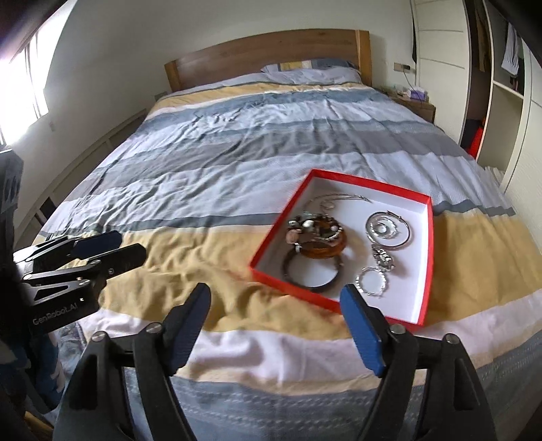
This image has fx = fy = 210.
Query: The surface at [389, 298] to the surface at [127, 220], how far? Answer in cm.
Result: 51.3cm.
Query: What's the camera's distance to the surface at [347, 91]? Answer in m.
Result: 0.946m.
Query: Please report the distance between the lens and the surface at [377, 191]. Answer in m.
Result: 0.298m.
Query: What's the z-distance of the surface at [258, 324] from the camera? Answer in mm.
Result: 214mm.
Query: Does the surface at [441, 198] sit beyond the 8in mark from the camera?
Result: Yes.
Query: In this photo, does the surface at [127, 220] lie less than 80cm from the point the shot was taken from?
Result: Yes.
